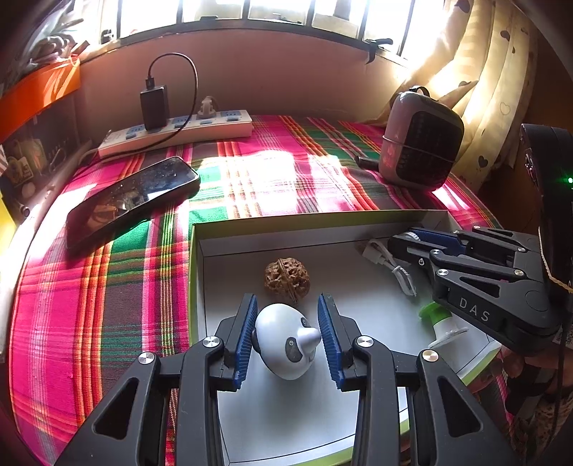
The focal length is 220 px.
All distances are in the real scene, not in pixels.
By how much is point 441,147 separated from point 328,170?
15.8 cm

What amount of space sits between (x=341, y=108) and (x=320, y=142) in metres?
0.232

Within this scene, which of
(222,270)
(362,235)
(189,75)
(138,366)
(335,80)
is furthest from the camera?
(335,80)

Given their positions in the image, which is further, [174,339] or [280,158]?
[280,158]

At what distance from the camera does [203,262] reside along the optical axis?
0.150m

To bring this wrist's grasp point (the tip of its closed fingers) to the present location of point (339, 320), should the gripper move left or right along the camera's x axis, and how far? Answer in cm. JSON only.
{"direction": "right", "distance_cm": 2.4}

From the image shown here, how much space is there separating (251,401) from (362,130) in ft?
1.658

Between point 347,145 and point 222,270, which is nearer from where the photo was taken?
point 222,270

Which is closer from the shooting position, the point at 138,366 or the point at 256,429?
the point at 138,366

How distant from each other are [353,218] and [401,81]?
0.524m

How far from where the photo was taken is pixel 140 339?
11.1 cm

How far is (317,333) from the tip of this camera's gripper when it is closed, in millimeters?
35

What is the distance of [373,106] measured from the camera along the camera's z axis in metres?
0.472

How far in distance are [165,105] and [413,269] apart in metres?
0.383

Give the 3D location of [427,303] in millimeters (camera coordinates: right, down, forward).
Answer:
(119, 50, 155)

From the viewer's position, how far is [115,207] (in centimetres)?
16.7

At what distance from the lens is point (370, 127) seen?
1.492 ft

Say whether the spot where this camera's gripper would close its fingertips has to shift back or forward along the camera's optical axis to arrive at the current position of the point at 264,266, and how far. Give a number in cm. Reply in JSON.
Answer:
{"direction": "forward", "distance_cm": 2.9}

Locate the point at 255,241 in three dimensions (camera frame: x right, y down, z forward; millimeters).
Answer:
(-22, -2, 156)

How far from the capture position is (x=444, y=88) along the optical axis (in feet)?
1.133

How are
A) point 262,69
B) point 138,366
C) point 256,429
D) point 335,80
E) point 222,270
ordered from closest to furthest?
point 138,366
point 256,429
point 222,270
point 262,69
point 335,80

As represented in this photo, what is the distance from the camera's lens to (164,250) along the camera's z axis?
0.158 m

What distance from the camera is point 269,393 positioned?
104 mm

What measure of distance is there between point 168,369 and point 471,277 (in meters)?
0.150

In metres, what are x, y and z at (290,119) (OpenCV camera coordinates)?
(0.008, -0.248, 0.394)

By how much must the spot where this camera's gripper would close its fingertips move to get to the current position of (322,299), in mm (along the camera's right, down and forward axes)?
(19, -6, -18)

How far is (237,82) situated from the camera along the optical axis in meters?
0.366
